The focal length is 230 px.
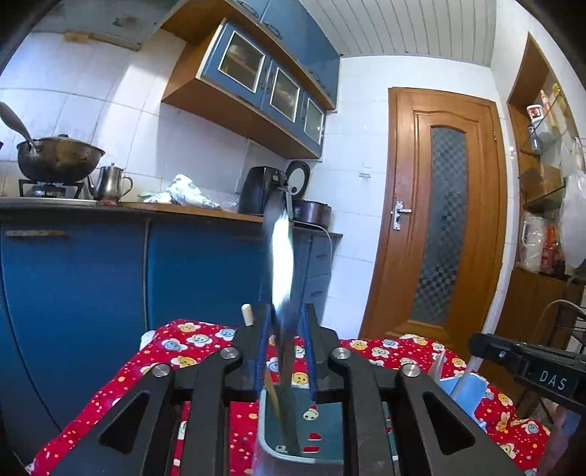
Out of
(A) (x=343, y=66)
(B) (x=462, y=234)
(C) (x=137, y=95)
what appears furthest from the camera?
(A) (x=343, y=66)

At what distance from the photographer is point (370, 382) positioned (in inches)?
2.40

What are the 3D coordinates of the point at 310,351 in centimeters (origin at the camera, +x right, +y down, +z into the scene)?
(0.9, 3.9, 8.2)

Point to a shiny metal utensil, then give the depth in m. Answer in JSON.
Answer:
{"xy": [281, 256], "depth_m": 0.133}

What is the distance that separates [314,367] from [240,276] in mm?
708

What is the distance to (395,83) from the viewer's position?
122.0 cm

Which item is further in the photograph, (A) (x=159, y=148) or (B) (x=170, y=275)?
(A) (x=159, y=148)

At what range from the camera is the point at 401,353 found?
363 mm

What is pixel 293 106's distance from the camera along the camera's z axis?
3.770ft

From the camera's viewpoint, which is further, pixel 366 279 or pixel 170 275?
pixel 366 279

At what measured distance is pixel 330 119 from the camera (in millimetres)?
1510

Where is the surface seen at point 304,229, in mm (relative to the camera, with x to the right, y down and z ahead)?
(78, -99, 1070)

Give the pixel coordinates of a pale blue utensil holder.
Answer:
(271, 439)

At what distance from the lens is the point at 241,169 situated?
1.325 meters

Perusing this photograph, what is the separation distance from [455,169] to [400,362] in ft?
4.391

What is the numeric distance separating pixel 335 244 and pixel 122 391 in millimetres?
1471

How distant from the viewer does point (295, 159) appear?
1.648 metres

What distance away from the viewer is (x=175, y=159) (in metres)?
0.942
